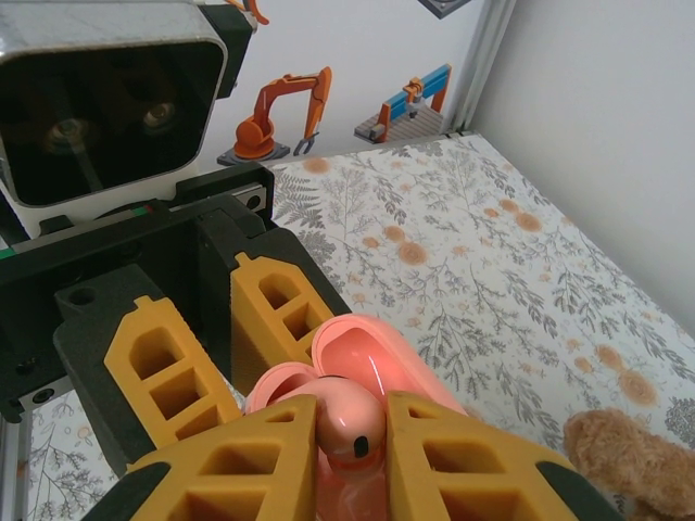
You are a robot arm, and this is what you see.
**Of the spot at pixel (272, 37) and the spot at pixel (37, 150), is the latter farther from the camera? Format: JSON**
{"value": false}

**Check whether the distance from the camera to the open lid near (380, 354) is below 43 mm. Format: JSON**
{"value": false}

**Which sits further from the lens, the earbud near (352, 429) or the spot at pixel (665, 17)? Format: JSON**
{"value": "spot at pixel (665, 17)"}

**Which one is closer to the lens, the spot at pixel (222, 192) or the spot at pixel (411, 231), in this image? Format: JSON**
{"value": "spot at pixel (222, 192)"}

**Of the two, the spot at pixel (351, 416) and the spot at pixel (434, 225), which is closest to the camera? Format: JSON**
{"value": "spot at pixel (351, 416)"}

